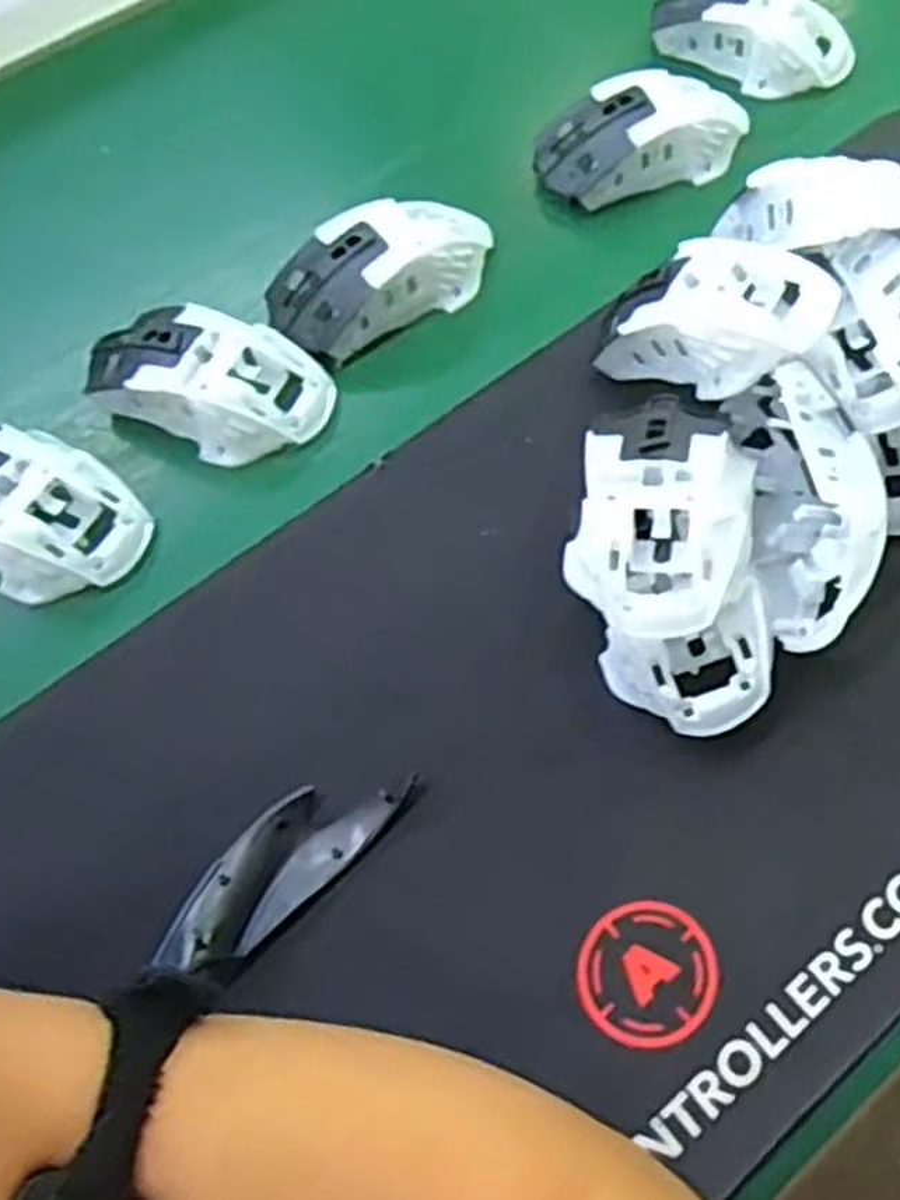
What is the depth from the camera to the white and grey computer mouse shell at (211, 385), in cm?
46.8
